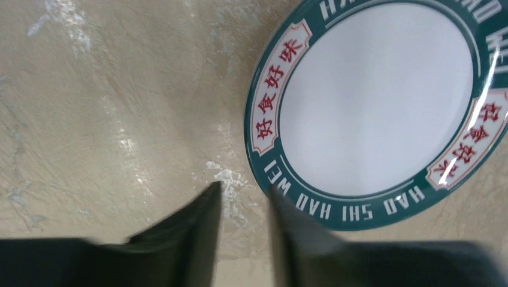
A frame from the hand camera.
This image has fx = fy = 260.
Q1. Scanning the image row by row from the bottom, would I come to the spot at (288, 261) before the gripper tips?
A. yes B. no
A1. A.

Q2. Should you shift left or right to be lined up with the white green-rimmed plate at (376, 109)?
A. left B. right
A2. B.

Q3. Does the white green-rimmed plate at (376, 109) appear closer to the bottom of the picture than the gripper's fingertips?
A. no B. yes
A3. A.

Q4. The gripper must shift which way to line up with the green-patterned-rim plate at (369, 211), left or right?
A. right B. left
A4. A.

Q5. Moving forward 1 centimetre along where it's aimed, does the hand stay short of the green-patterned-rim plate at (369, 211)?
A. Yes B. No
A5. A.

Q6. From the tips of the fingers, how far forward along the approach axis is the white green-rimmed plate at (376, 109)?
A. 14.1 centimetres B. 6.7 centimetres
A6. B.

